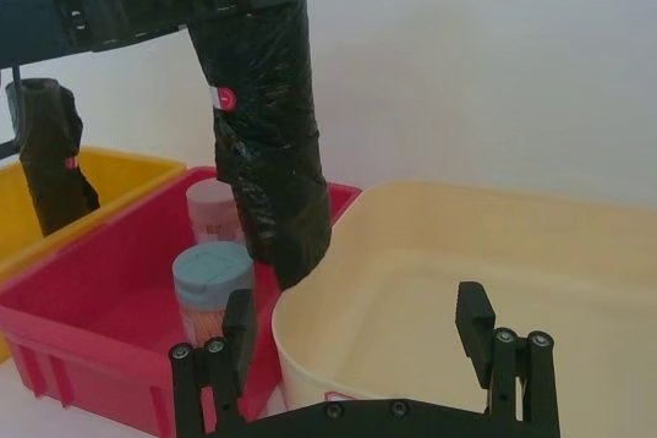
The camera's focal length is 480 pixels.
<question>will need to grip the blue-grey lid, how wide is it
Round it. Use a full sentence.</question>
<answer>The real width of the blue-grey lid is roughly 2in.</answer>
<question>Taking depth into account, what's the distance between the blue-grey lid near (208,269) and the garbage bag near (45,121)? Round it. Use a full sentence.</question>
<answer>Measured in 3D, the distance from the blue-grey lid near (208,269) to the garbage bag near (45,121) is 9in.</answer>
<question>From where the camera stands, is the blue-grey lid or the garbage bag near (45,121) closer? Use a full sentence.</question>
<answer>Depth-wise, of the blue-grey lid and the garbage bag near (45,121), the nearer is the blue-grey lid.</answer>
